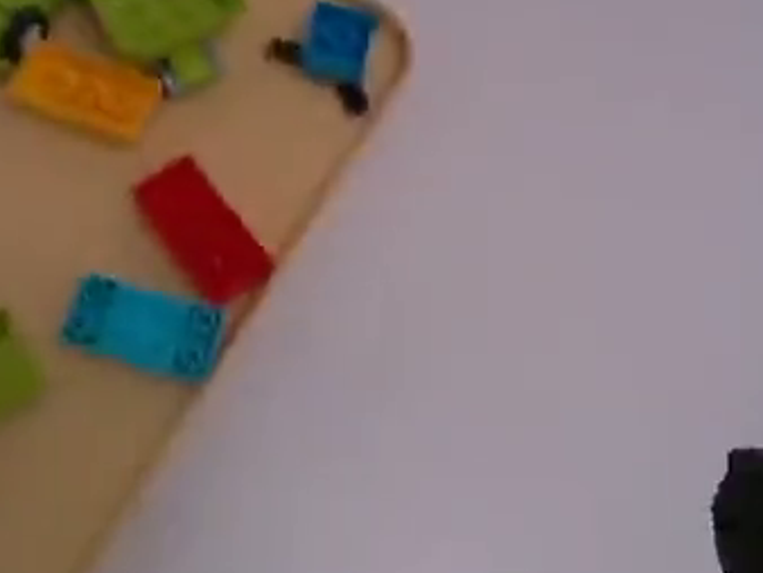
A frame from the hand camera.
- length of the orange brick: 0.067 m
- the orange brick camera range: 0.415 m
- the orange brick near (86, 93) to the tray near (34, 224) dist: 0.066 m
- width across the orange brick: 0.037 m
